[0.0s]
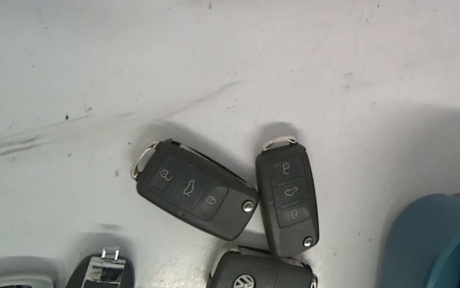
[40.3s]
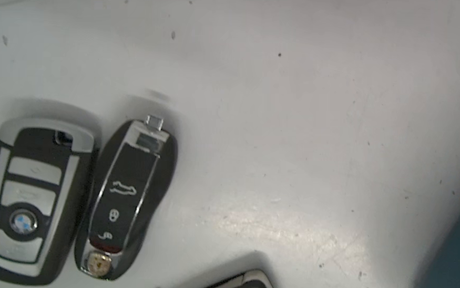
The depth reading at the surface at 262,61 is 17.0 centimetres.
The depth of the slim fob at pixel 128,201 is 17.7 centimetres.
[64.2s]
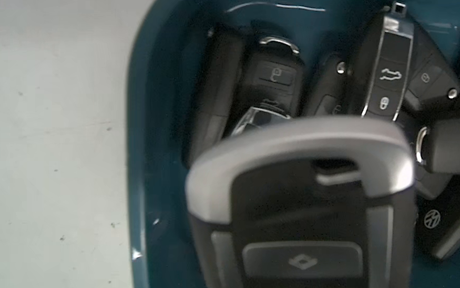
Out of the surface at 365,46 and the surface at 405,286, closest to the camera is the surface at 405,286.
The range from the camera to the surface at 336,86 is 16.7 centimetres.
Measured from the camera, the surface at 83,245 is 21.1 centimetres away.
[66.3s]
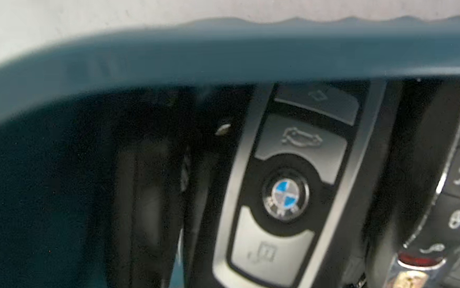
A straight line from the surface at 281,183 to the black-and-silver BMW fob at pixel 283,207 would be 0.5 centimetres long.
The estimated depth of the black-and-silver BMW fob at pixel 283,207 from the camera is 7.9 centimetres.
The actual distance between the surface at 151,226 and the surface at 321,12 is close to 6.8 centimetres.
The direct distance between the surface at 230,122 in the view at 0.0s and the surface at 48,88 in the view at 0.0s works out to 9.2 centimetres.
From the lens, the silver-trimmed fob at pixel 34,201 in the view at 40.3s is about 18.3 centimetres away.
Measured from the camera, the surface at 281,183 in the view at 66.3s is 8.0 centimetres away.
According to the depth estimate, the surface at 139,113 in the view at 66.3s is 8.8 centimetres from the camera.
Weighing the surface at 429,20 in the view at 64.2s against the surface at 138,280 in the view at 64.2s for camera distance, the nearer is the surface at 138,280 in the view at 64.2s.
